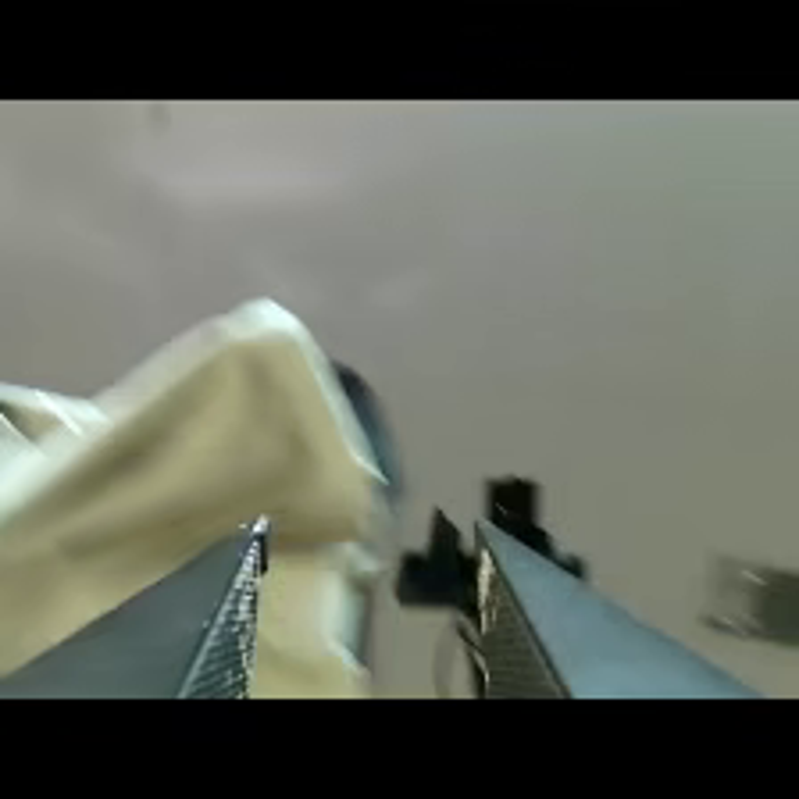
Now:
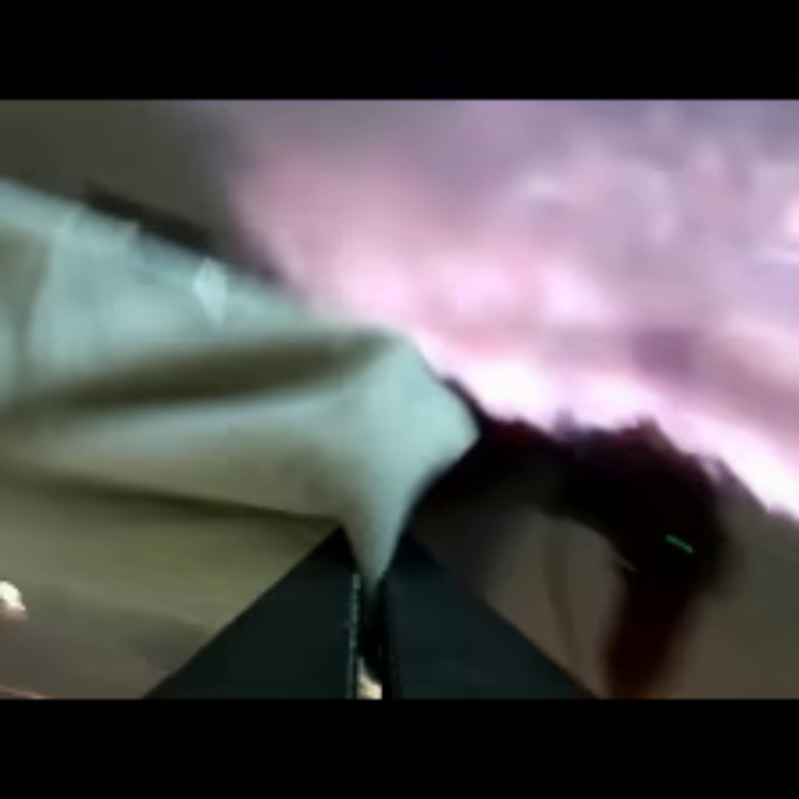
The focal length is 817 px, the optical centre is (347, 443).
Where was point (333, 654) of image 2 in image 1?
on the gripper
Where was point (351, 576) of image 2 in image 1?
on the gripper
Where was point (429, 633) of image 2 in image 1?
on the gripper
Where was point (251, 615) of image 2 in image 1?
on the gripper
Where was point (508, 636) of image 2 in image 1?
on the gripper
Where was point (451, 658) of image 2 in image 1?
on the gripper
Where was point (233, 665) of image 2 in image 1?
on the gripper
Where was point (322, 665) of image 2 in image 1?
on the gripper
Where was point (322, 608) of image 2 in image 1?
on the gripper
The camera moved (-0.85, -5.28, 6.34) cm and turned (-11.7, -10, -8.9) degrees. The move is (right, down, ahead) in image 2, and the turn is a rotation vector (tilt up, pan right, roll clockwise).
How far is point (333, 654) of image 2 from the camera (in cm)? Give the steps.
Match in image 1: it moves with the camera, so can't triangulate
Depth ≈ 11.2 cm
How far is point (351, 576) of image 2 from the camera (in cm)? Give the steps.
Match in image 1: it moves with the camera, so can't triangulate
Depth ≈ 13.6 cm
